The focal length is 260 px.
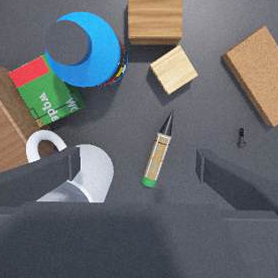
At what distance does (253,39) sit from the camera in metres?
0.286

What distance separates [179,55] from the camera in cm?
27.8

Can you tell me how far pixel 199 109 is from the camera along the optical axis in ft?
1.075

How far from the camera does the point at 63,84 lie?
0.963 feet

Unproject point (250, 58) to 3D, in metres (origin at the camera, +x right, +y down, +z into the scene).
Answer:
(0.128, -0.092, 0.290)

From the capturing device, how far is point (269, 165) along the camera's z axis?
34.0cm

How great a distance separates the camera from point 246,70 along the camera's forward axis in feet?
0.962

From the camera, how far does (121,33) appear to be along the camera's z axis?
31.2 centimetres

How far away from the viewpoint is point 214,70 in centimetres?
31.7

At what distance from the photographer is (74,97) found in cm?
30.2
